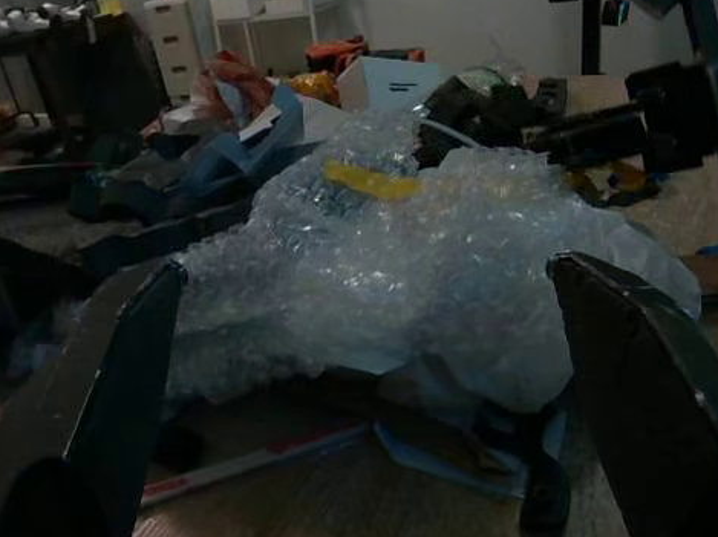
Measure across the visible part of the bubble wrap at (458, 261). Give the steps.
Real size ~ 23.6 cm
Endpoints: (184, 252), (686, 270)
Size in pixels = sqrt((686 - 184)**2 + (270 - 252)**2) = 502 px
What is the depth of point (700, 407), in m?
0.07
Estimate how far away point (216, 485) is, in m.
0.30
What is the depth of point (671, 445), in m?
0.07
